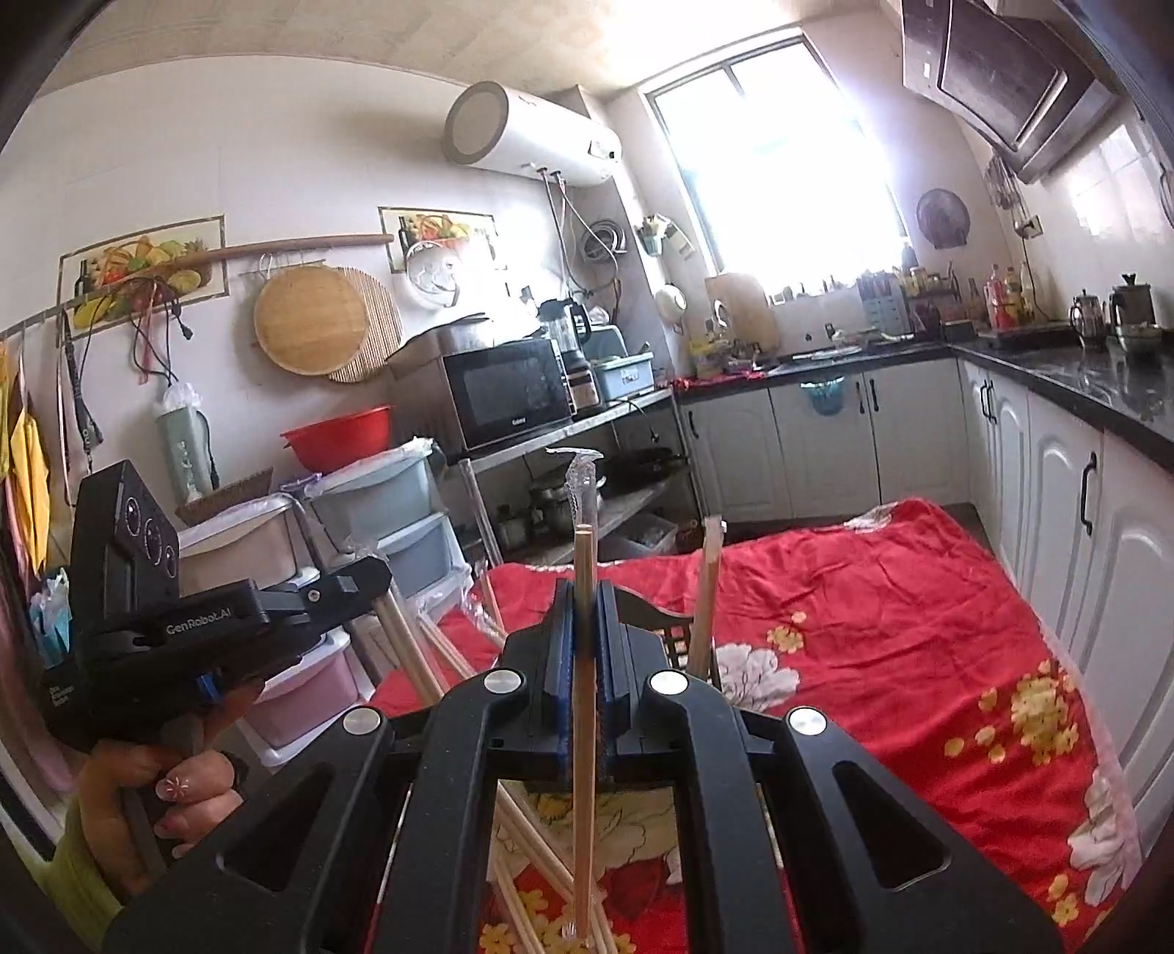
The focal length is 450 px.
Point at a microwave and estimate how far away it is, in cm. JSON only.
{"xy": [470, 402], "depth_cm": 115.0}
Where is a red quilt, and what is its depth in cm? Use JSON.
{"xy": [886, 621], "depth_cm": 37.3}
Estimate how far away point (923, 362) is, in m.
1.304
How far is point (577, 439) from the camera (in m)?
2.081
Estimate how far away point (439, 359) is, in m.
1.104
